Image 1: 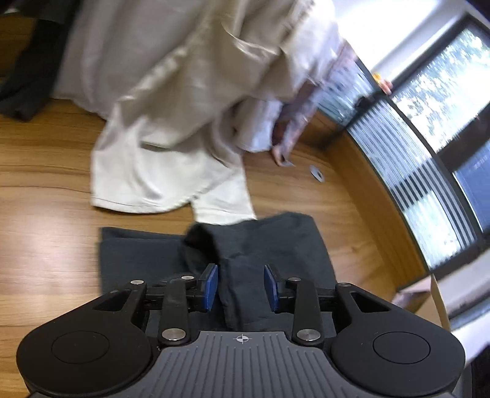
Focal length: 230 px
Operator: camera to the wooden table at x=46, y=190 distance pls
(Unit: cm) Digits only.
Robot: 18.9
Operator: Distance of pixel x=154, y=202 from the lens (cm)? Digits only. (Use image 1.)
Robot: 27.5
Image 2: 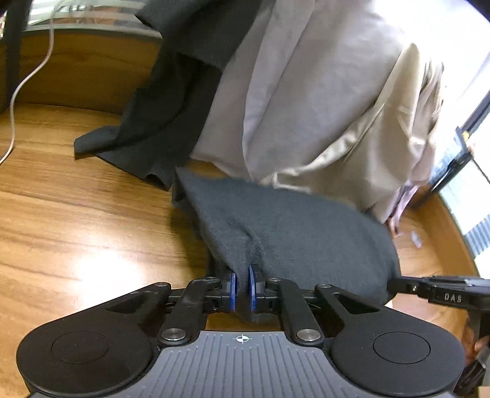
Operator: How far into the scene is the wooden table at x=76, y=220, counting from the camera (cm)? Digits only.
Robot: 18.4
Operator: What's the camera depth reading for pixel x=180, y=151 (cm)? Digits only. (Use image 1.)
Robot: 34.4
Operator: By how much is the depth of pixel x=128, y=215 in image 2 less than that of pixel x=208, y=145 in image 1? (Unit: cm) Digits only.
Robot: 17.3
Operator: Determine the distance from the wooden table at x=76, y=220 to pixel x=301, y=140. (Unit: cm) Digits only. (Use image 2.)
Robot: 27.7
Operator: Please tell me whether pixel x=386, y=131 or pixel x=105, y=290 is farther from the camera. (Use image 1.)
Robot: pixel x=386, y=131
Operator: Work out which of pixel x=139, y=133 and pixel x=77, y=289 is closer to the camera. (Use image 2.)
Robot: pixel x=77, y=289
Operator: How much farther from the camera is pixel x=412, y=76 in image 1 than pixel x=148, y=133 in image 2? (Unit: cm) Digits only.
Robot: 78.8
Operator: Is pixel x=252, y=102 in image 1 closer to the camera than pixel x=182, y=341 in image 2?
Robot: no
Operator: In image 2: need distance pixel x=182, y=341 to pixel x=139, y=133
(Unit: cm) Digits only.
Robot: 27.7
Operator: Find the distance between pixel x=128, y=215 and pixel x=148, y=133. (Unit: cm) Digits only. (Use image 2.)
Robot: 12.0
